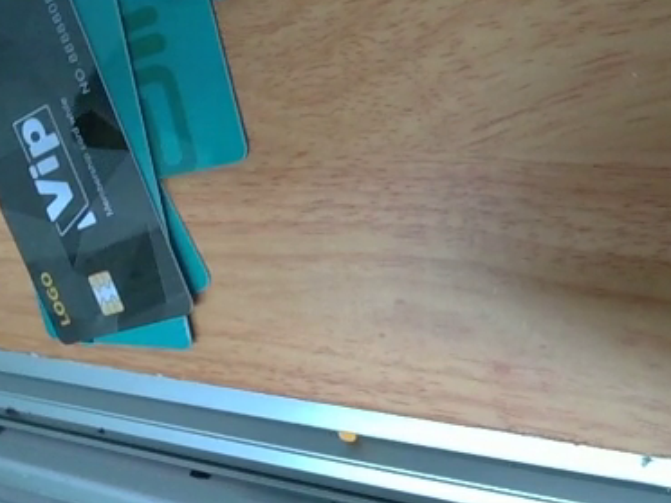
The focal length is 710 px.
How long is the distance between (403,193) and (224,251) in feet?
0.157

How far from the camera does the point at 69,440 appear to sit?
0.790ft

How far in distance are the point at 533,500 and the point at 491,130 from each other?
9.1cm

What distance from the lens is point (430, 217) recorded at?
14.0cm

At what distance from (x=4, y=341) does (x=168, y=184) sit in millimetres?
87

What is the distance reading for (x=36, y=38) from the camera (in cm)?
17.5

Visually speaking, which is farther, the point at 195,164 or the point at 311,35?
the point at 195,164

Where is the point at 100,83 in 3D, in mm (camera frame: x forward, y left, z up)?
(169, 53, 38)

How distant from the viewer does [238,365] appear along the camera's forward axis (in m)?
0.175

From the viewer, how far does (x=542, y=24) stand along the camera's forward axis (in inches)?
4.78

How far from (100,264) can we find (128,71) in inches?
1.96

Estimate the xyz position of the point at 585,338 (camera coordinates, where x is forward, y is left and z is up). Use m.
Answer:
(0.131, -0.047, -0.016)

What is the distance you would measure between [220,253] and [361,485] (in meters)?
0.075

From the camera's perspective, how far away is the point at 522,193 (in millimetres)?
130

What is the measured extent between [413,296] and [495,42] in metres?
0.052

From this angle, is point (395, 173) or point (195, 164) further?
point (195, 164)

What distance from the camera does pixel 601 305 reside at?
5.04 inches

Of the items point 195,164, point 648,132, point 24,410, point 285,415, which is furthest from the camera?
point 24,410

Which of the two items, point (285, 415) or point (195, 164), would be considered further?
point (285, 415)

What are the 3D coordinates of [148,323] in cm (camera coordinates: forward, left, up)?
(18.3, 4.7, -1.9)

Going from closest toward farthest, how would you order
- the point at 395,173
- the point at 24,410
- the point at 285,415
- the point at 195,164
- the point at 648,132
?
1. the point at 648,132
2. the point at 395,173
3. the point at 195,164
4. the point at 285,415
5. the point at 24,410

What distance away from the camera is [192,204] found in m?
0.169

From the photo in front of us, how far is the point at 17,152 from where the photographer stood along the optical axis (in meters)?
0.189
